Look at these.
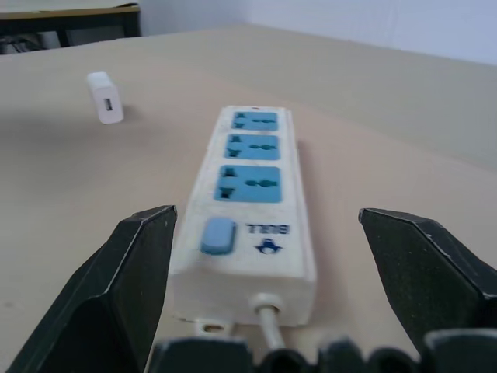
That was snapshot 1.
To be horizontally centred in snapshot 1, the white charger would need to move right.
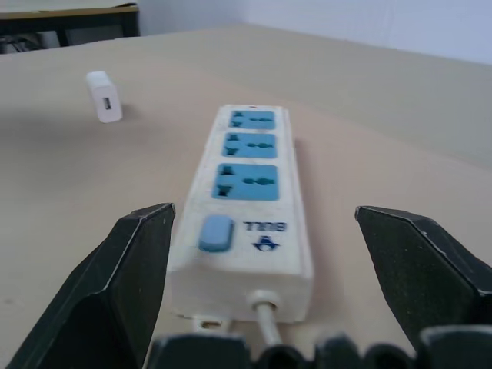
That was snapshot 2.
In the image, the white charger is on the left.
